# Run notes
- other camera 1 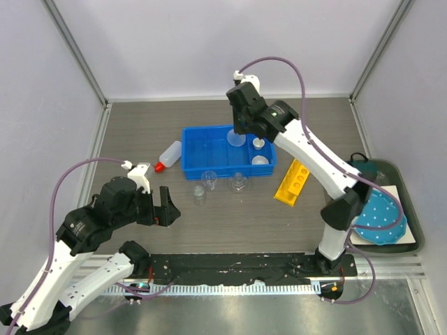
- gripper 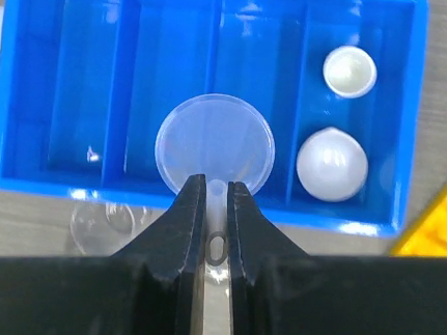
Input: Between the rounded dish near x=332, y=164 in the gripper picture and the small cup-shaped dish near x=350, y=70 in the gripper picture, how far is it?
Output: 3.5 in.
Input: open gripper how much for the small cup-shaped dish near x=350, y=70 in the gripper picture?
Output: 1.8 in.
